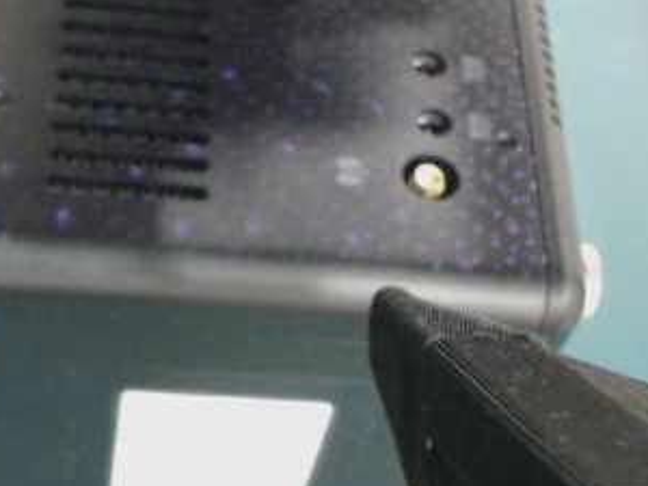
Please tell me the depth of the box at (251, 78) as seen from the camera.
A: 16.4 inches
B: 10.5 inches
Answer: B: 10.5 inches
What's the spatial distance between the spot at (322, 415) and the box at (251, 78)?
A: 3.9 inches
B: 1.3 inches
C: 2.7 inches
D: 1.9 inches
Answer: C: 2.7 inches
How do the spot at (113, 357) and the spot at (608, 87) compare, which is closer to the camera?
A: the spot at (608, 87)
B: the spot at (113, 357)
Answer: B: the spot at (113, 357)
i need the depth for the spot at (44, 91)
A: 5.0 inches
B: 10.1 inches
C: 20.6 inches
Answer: B: 10.1 inches
